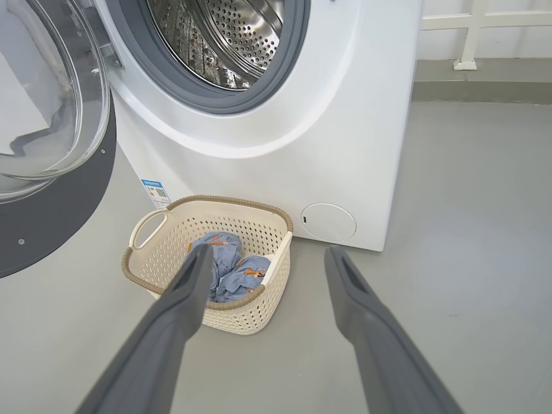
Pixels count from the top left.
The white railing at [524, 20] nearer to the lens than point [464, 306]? No
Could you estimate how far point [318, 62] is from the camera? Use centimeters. About 37 cm
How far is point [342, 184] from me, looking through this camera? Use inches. About 19 in
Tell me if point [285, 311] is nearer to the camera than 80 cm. Yes
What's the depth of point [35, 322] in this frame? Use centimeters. About 57 cm
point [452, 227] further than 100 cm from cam No
